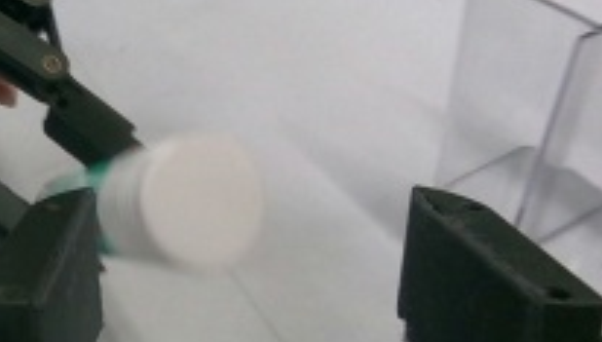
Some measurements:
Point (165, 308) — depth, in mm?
233
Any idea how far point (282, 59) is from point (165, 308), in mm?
174
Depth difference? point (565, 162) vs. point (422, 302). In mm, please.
114
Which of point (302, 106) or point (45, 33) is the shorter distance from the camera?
point (45, 33)
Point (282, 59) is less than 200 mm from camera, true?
No.
